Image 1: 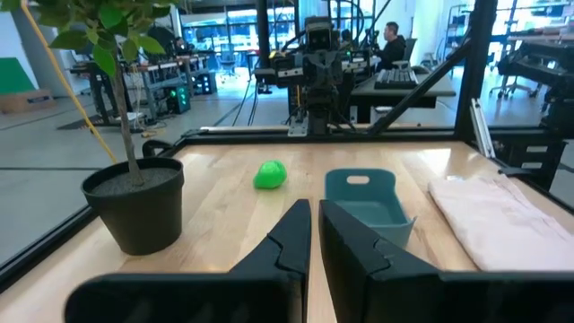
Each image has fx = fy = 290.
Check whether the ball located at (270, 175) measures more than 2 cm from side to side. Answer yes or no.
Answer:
yes
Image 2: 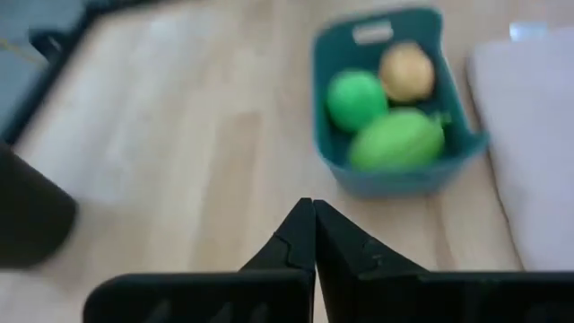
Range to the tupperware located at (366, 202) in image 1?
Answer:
approximately 45 cm
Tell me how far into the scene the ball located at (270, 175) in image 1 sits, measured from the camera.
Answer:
approximately 51 cm
